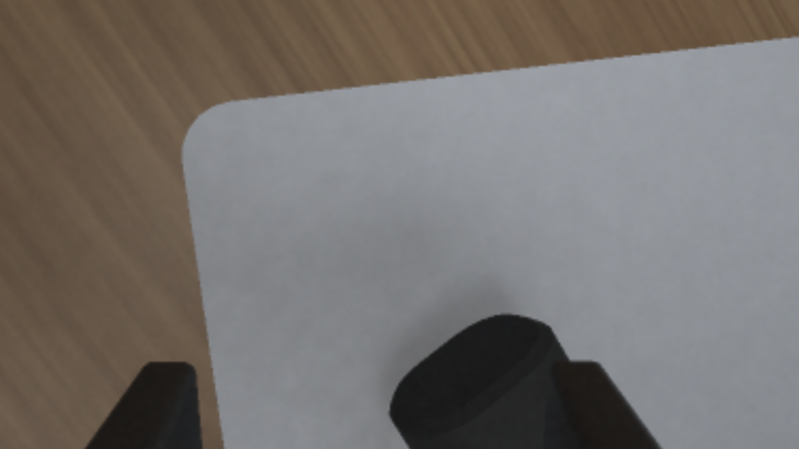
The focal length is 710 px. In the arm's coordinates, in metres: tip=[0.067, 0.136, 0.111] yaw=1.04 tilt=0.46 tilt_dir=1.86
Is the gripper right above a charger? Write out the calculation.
Charger: at (488, 441)
Spot straight below the gripper: (271, 329)
Gap right in the picture ≈ 0.038 m
Gap up in the picture ≈ -0.019 m
Picture right, in the arm's axes = (cos(yaw), sin(yaw)) = (cos(1.04), sin(1.04)) = (0.506, 0.862)
Picture up, in the arm's axes = (-sin(yaw), cos(yaw)) = (-0.862, 0.506)
Move = gap right · picture right + gap up · picture up = 0.038 · (0.506, 0.862) + (-0.019) · (-0.862, 0.506) = (0.036, 0.023) m
Goal = tip + move = (0.067, 0.136) + (0.036, 0.023) = (0.103, 0.159) m
Distance to move = √(0.036² + 0.023²) = 0.043 m
Lined up (within 0.02 m)? 0.043 ≥ 0.02, so no
